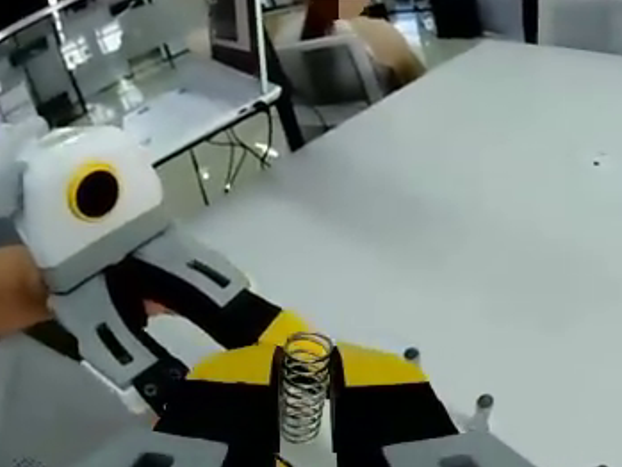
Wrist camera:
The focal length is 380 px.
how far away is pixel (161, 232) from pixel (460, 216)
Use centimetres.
36.6cm
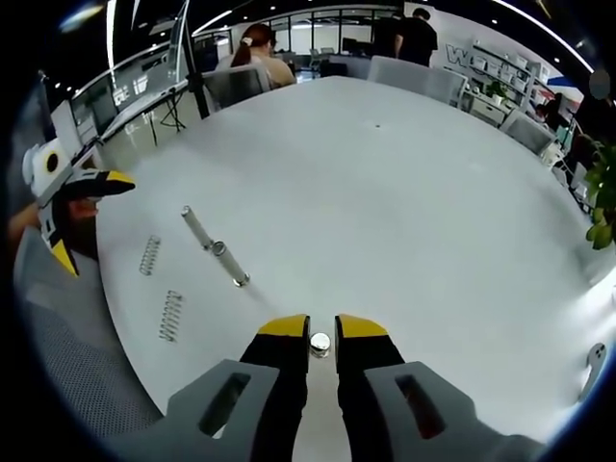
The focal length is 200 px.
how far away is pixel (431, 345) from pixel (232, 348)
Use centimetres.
17.5cm
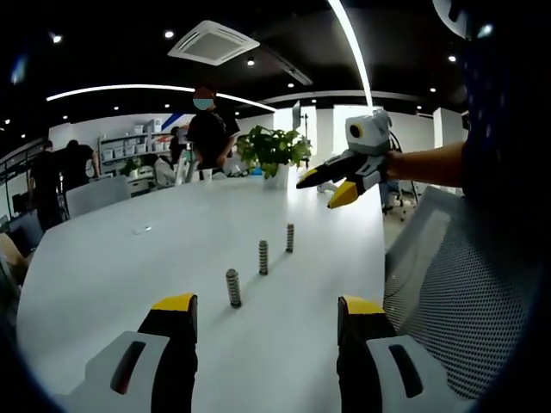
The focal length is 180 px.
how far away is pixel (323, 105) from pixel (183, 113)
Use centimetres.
423.3cm
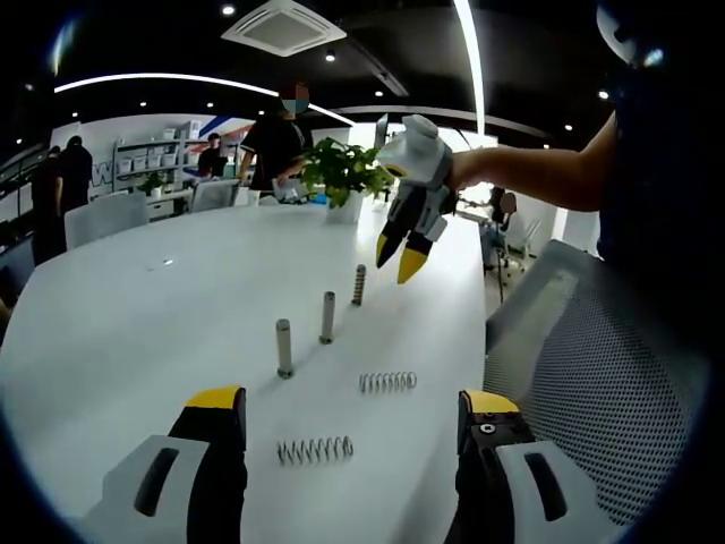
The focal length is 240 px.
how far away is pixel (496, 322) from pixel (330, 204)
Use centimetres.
70.8cm
